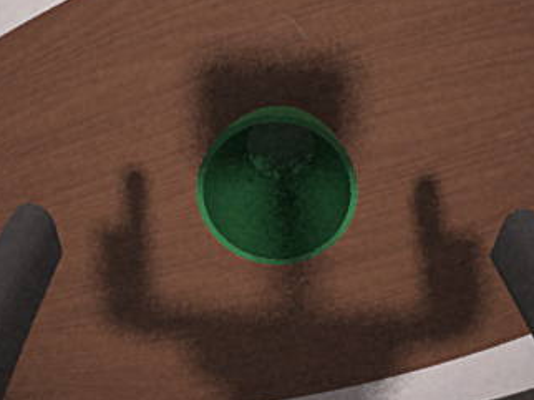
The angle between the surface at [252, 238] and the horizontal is 85°.
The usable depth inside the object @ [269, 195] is 5.1 cm.
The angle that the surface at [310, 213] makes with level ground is 81°.
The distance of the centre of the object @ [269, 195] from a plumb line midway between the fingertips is 0.8 cm.
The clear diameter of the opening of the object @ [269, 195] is 4.5 cm.
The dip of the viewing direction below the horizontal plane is 66°.
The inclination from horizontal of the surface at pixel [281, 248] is 86°.
